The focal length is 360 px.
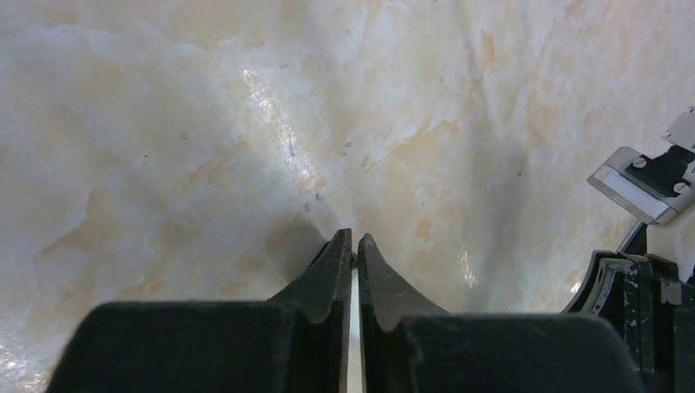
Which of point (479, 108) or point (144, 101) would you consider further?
point (479, 108)

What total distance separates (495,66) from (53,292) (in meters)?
0.238

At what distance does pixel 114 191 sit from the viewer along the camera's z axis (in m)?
0.116

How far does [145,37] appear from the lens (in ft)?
0.374

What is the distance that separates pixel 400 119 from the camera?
0.591 feet

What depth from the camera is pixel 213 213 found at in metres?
0.136

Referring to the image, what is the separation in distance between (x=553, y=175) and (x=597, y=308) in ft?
0.417

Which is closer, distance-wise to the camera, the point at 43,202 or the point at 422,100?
the point at 43,202

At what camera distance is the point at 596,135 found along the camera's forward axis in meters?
0.310

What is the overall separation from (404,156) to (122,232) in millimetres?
129

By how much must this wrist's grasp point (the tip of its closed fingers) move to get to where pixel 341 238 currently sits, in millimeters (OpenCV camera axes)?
(-5, -3, -14)

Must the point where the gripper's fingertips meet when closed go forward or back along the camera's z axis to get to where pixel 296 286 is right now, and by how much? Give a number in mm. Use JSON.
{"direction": "back", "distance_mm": 60}

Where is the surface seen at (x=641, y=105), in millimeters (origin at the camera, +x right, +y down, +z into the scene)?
(293, -93, 356)

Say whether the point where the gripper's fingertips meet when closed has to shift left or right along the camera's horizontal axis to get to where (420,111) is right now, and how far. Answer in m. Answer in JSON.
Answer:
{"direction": "right", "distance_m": 0.036}

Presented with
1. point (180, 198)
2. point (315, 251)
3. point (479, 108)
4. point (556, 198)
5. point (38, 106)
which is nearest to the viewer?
point (38, 106)

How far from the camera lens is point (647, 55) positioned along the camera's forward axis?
34.3 centimetres

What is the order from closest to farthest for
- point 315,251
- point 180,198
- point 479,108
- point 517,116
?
point 180,198 → point 315,251 → point 479,108 → point 517,116

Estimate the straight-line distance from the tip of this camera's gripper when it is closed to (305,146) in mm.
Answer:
46

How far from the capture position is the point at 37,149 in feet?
0.341

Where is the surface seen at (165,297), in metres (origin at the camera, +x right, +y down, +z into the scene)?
(-0.070, 0.038, 0.131)

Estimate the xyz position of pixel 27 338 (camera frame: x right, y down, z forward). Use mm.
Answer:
(-102, 45, 110)

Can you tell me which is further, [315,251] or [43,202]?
[315,251]

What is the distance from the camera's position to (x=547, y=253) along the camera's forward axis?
295 mm

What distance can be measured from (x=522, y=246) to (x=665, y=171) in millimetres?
109

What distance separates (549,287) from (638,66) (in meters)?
0.230

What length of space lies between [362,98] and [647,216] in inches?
6.25

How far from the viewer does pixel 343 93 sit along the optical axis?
15.9 cm
